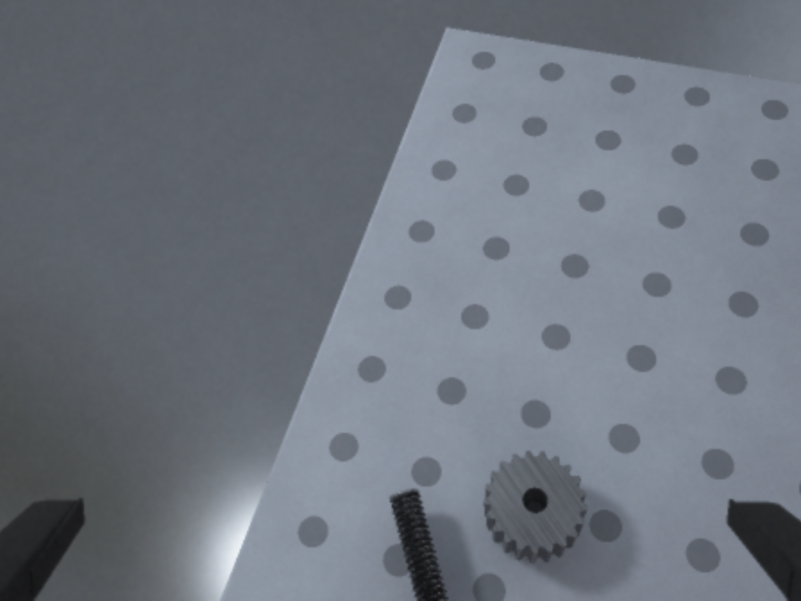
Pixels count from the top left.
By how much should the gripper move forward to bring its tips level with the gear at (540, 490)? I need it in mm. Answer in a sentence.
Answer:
The forward offset of the gear at (540, 490) from the gripper's fingertips along the approach axis is 156 mm.
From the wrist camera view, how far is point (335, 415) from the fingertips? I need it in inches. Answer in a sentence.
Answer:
The distance from the fingertips to point (335, 415) is 8.5 in.
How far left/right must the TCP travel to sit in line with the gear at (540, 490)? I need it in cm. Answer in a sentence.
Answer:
Measured sideways from the fingers, the position of the gear at (540, 490) is 5.5 cm right.
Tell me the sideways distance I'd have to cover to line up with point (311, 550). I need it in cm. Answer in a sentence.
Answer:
The left/right gap between the gripper fingers and point (311, 550) measures 2.9 cm left.
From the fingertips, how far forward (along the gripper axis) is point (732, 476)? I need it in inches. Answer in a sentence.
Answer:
The fingertips would draw even with point (732, 476) after a forward move of 6.6 in.
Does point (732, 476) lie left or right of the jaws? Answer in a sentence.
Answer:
Relative to the end effector, point (732, 476) falls on the right.
